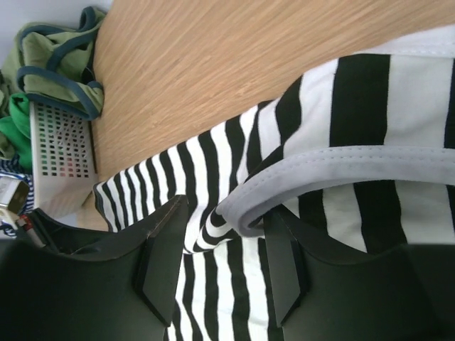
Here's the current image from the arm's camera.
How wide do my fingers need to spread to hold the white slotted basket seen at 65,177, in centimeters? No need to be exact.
10 centimeters

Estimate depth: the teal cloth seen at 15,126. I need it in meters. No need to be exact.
0.49 meters

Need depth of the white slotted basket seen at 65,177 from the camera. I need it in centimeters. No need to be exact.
48 centimeters

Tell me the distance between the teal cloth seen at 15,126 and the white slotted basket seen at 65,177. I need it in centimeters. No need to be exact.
13 centimeters

